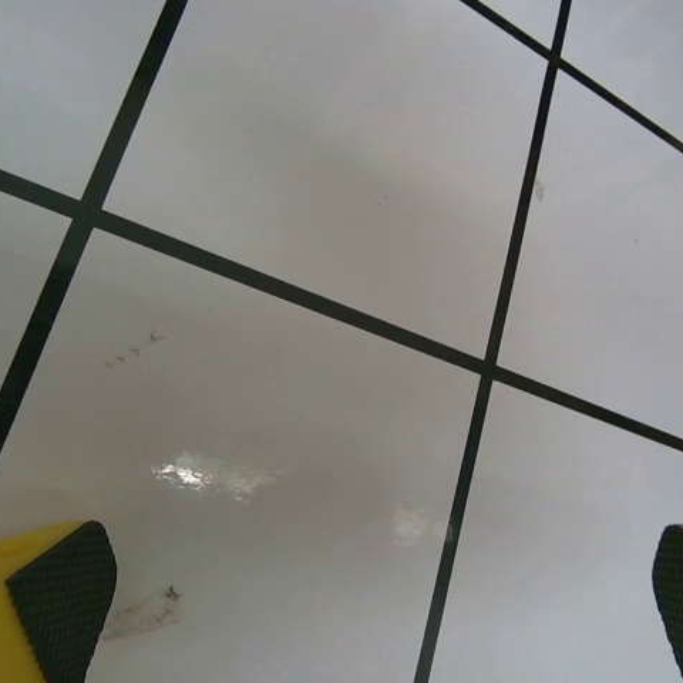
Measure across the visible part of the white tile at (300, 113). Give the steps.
True size ~ 9.4 cm
Opposite edges: (166, 60), (516, 198)
Size in the image = sqrt((516 - 166)**2 + (198 - 60)**2) = 376 px
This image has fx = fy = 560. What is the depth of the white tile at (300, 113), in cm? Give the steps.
Distance from the camera = focal length * true size / size in the image = 560 * 9.4 / 376 = 14.0 cm
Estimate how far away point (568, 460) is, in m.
0.155
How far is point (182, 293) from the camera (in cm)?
11.6
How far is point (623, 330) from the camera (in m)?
0.170
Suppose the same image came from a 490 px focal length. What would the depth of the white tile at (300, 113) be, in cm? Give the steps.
Distance from the camera = focal length * true size / size in the image = 490 * 9.4 / 376 = 12.2 cm
